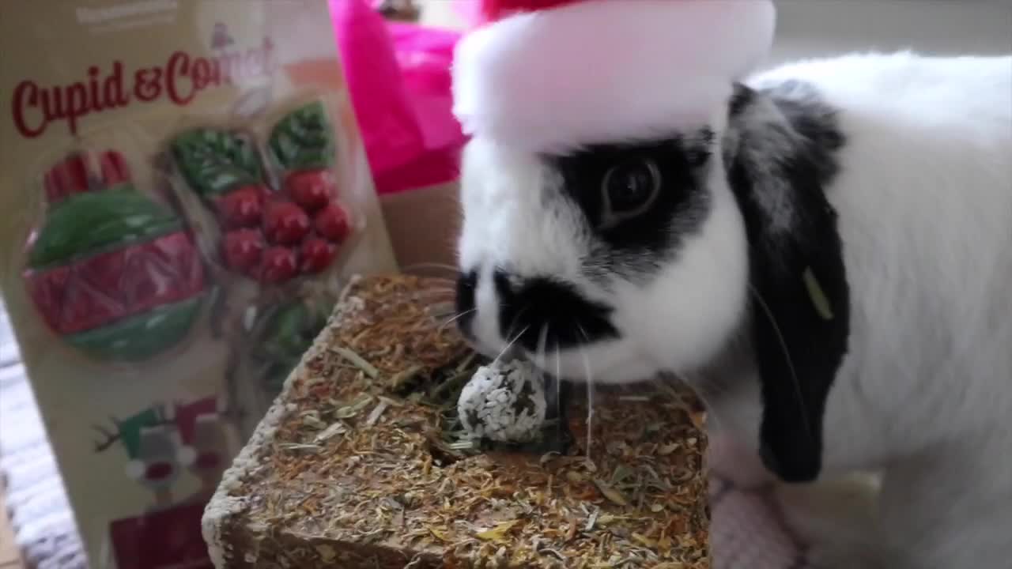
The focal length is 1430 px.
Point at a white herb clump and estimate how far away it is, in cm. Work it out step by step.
Location: (503, 403)
Opposite edges: (461, 417), (544, 389)
Apparent size = √((544 - 461)² + (417 - 389)²) = 88 px
Real size ≈ 2.2 cm
Depth = focal length × real size / apparent size = 1430 × 2.2 / 88 = 35.8 cm
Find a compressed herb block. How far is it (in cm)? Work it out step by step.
Location: (434, 486)
Opposite edges: (248, 446), (705, 486)
Apparent size = √((705 - 248)² + (486 - 446)²) = 459 px
Real size ≈ 11.1 cm
Depth = focal length × real size / apparent size = 1430 × 11.1 / 459 = 34.6 cm
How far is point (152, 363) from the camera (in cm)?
41.4
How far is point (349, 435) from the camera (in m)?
0.358
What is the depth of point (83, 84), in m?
0.388
